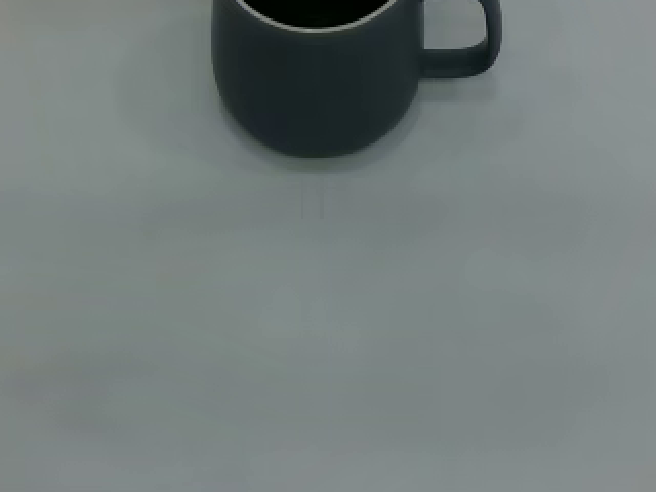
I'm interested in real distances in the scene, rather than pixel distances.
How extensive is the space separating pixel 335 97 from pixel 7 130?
0.153 meters

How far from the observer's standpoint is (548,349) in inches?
20.43

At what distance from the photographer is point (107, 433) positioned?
490 mm

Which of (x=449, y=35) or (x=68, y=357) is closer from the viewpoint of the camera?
(x=68, y=357)

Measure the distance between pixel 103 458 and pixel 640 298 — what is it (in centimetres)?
23.3

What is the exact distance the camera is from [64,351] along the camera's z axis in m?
0.508

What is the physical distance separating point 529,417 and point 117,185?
0.205 metres

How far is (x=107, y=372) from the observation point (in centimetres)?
50.4

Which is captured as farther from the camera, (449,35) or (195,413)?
(449,35)

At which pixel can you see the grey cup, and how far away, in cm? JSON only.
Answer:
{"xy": [306, 70], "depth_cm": 51.0}

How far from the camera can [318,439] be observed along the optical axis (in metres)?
0.493

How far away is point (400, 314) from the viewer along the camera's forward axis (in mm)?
524

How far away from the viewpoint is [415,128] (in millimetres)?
574

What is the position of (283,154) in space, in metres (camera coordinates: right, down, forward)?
(-0.020, -0.041, 0.563)

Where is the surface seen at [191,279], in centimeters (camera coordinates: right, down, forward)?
(-5.8, 1.4, 52.8)

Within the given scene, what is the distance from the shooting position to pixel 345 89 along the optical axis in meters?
0.524

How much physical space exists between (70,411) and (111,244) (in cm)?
7.9
